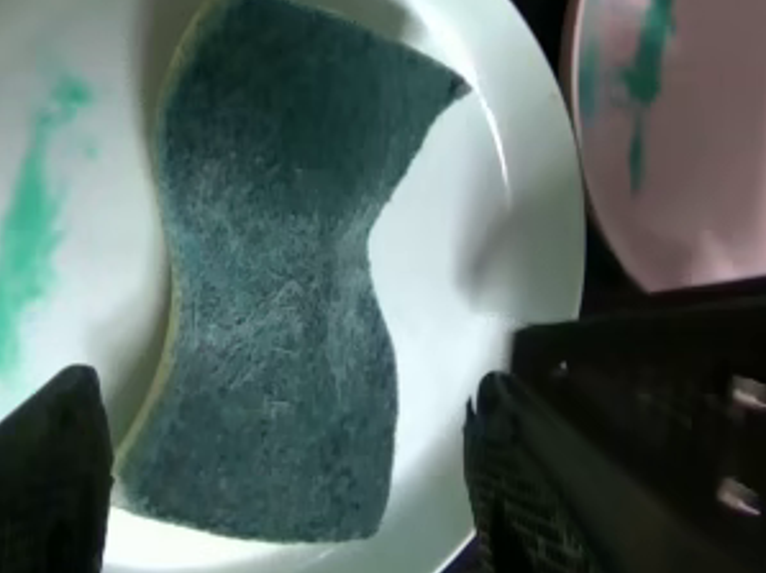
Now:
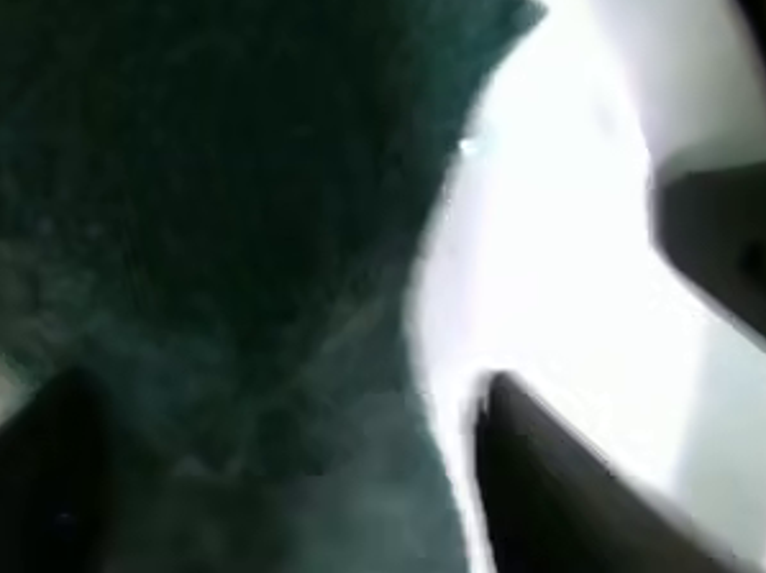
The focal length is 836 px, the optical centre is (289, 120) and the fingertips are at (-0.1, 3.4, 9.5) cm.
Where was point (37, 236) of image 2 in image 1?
[225, 160]
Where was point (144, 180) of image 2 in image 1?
[288, 139]
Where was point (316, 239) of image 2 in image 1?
[355, 182]
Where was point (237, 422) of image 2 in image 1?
[317, 264]
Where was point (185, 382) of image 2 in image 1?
[293, 240]
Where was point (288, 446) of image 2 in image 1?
[330, 281]
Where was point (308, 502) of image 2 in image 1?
[332, 313]
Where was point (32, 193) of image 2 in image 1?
[229, 137]
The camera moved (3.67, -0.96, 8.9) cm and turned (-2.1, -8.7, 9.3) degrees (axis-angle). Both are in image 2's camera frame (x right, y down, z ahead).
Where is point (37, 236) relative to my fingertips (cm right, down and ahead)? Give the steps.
Same point in image 1: (225, 160)
Lens distortion: small
Corrected for the turn = (225, 160) rotated by (2.1, 8.7, -9.3) degrees = (356, 129)
Shift in x = 356 - 37 = 319 px
Pixels from centre = 356 - 289 = 67 px
Depth = (focal length * move right - pixels from centre * move ahead) / shift = (836 * 3.67 - 67 * 8.9) / 319 = (3068.12 - 596.3) / 319 = 2471.82 / 319 = 7.7 cm
Right of the camera = (x - centre x) * depth / focal length = (37 - 289) * 7.7 / 836 = -2.3 cm
Down from the camera = (y - centre y) * depth / focal length = (236 - 120) * 7.7 / 836 = 1.1 cm
From the fingertips = (right, down, depth) - fingertips = (-2.3, 1.1, 7.7) - (-0.1, 3.4, 9.5) = (-2.2, -2.3, -1.8) cm
Is that point where the fingertips would close? no
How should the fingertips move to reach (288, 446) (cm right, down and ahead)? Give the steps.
Same point in image 1: (330, 281)
Lens distortion: small
Corrected for the turn = (330, 281) rotated by (2.1, 8.7, -9.3) degrees = (482, 233)
Shift in y = 233 - 446 = -213 px
Pixels from centre = 233 - 120 = 113 px
Depth = (focal length * move down - pixels from centre * move ahead) / shift = (836 * (-0.96) - 113 * 8.9) / (-213) = (-802.56 - 1005.7) / (-213) = -1808.26 / (-213) = 8.5 cm
Right of the camera = (x - centre x) * depth / focal length = (288 - 289) * 8.5 / 836 = 0.0 cm
Down from the camera = (y - centre y) * depth / focal length = (446 - 120) * 8.5 / 836 = 3.3 cm
From the fingertips = (right, down, depth) - fingertips = (0.0, 3.3, 8.5) - (-0.1, 3.4, 9.5) = (0.1, -0.1, -1.0) cm
Is that point where the fingertips would close? yes
